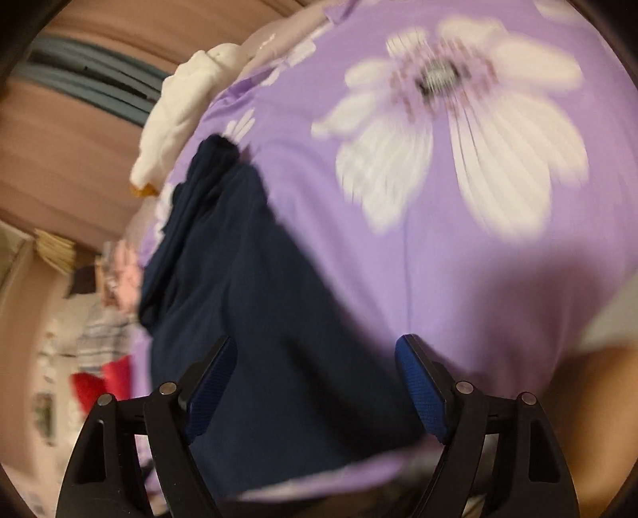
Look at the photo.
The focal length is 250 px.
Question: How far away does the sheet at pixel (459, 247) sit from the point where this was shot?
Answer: 3.8 in, roughly.

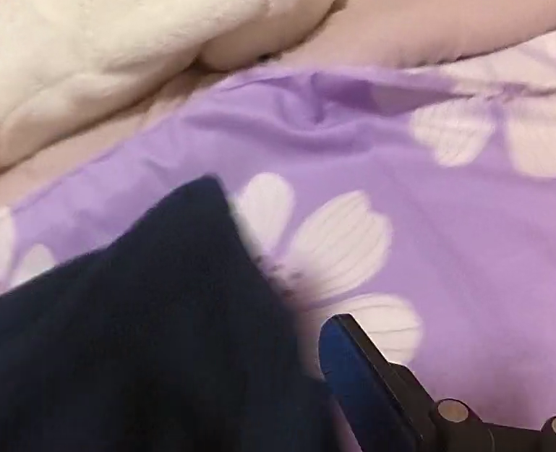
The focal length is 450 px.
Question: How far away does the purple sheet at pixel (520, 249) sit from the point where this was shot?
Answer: 9.2 in, roughly.

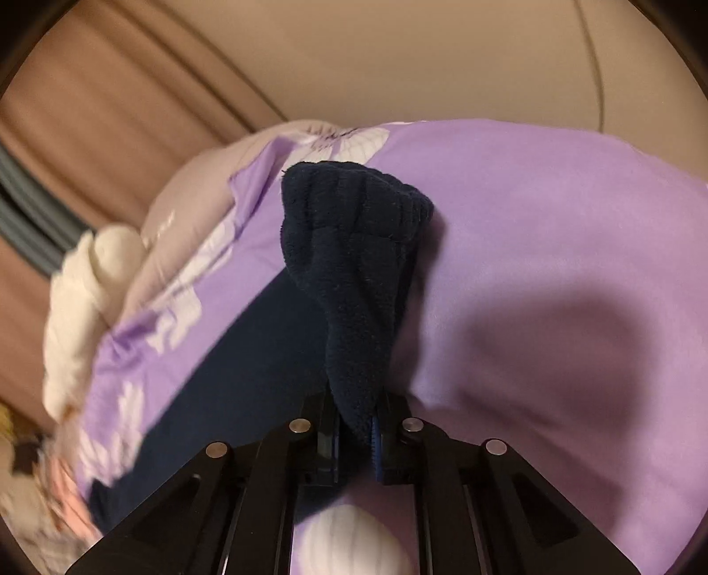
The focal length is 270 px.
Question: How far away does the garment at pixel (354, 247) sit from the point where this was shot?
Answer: 3.9 in, roughly.

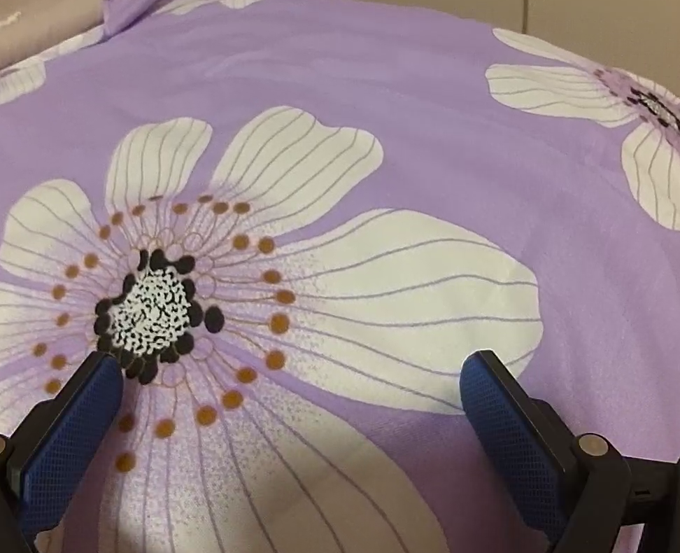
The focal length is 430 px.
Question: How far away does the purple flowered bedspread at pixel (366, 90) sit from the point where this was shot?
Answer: 8.1 in, roughly.

